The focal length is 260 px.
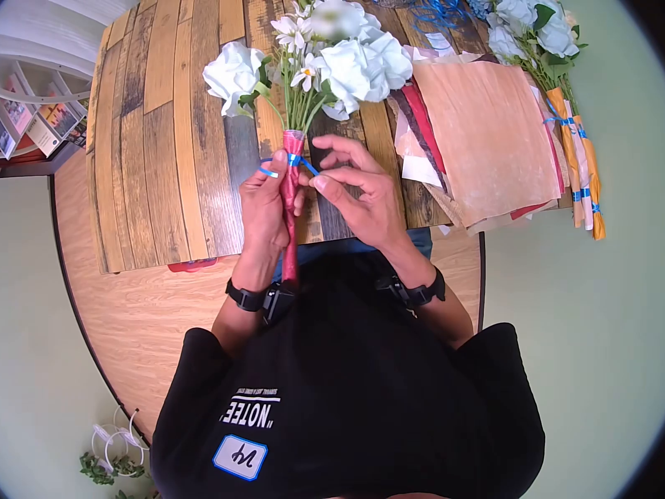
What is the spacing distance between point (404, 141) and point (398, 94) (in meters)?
0.08

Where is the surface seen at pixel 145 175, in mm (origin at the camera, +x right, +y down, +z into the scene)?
(-363, -146, 391)

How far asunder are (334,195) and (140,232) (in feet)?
1.34

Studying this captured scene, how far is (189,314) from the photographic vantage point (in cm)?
126.1

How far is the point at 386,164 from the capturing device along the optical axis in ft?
1.20

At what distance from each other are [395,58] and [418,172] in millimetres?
168

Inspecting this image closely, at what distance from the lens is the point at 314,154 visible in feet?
1.21

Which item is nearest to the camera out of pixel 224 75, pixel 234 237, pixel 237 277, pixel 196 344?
pixel 224 75

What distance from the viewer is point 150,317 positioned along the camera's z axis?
4.285 feet

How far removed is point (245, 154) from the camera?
0.38m

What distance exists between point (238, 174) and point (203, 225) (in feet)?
0.36

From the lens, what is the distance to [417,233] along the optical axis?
583 mm

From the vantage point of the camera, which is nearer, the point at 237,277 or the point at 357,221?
the point at 357,221

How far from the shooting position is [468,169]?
348 millimetres

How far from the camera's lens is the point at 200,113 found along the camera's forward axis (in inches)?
14.42

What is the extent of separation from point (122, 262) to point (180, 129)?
0.32m

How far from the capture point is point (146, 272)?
122.8cm

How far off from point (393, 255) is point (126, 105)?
629 millimetres

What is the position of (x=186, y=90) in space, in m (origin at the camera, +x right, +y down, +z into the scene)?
(-0.269, -0.303, 0.358)

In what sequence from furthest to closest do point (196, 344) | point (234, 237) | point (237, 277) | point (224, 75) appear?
point (234, 237) → point (237, 277) → point (196, 344) → point (224, 75)

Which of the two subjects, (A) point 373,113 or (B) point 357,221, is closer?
(B) point 357,221

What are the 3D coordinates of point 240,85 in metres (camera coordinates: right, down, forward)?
(-0.102, -0.189, 0.237)

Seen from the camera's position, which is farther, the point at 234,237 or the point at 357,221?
the point at 234,237
